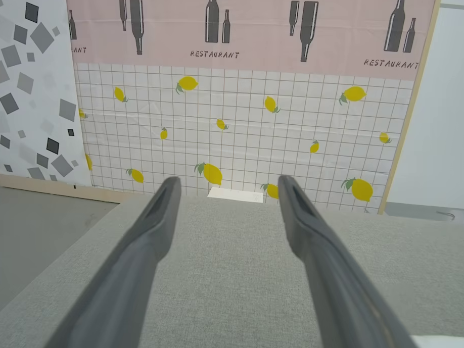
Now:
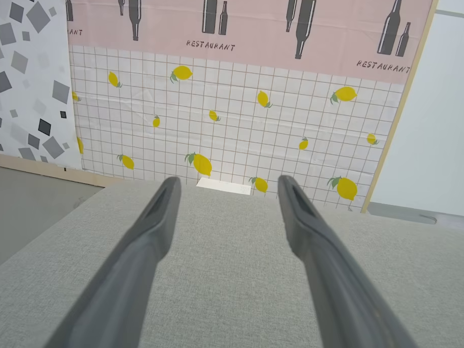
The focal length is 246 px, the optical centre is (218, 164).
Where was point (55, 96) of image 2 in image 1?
[62, 114]
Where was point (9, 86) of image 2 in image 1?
[16, 107]
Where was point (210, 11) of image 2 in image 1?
[212, 21]
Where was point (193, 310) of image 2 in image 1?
[227, 333]
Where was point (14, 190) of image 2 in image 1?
[25, 211]
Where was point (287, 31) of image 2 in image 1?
[291, 34]
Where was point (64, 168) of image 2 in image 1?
[74, 186]
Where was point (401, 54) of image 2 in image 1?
[408, 50]
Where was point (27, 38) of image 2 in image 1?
[31, 58]
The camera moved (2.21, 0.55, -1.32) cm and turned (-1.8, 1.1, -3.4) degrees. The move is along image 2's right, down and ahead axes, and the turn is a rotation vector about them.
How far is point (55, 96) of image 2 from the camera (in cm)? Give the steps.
Same point in image 1: (62, 114)
Lens distortion: small
Without the rotation = (62, 114) rotated by (1.8, -1.1, 3.4) degrees = (58, 96)
Shift in x = 58 - 55 = 3 px, too small to triangulate
Depth by eye ~ 104.3 cm
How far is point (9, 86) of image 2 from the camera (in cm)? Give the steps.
Same point in image 1: (16, 107)
Lens distortion: too large to triangulate
Depth by eye ~ 107.1 cm
